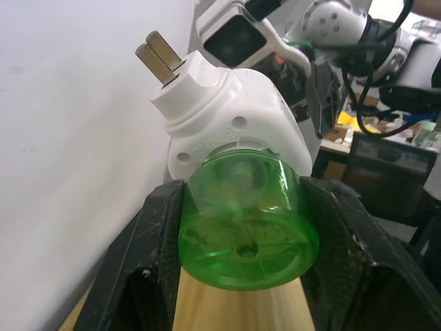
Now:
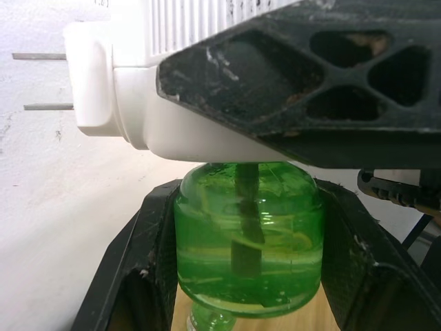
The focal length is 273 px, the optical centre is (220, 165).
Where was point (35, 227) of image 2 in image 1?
out of view
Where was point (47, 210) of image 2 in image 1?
out of view
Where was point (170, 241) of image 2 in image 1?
on the gripper
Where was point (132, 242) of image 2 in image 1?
on the gripper
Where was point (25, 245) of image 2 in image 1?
out of view
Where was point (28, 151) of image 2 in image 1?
out of view
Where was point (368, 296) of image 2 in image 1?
on the gripper
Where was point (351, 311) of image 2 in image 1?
on the gripper
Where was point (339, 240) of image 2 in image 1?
on the gripper
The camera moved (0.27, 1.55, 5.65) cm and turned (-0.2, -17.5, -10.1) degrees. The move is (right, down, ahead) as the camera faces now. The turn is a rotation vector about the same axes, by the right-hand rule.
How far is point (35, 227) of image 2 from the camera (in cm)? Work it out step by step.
Match in image 1: out of view, so can't triangulate
Depth ≈ 20.1 cm
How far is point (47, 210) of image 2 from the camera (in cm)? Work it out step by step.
Match in image 1: out of view, so can't triangulate
Depth ≈ 20.6 cm
